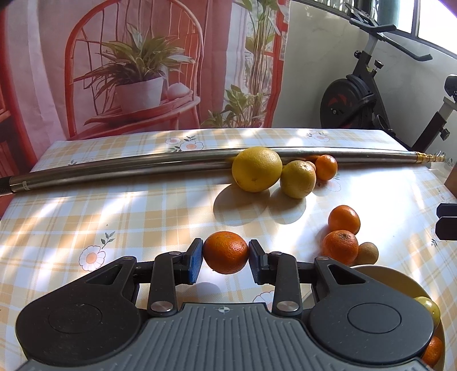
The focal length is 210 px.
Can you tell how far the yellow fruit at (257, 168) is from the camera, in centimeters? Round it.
Its depth is about 23 cm.
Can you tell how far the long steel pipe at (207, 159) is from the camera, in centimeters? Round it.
Its depth is about 27 cm.
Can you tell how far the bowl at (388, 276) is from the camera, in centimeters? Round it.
Its depth is about 15 cm.
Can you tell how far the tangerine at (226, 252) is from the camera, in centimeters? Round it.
Its depth is about 13 cm.
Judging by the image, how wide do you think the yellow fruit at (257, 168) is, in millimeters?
59 mm wide.
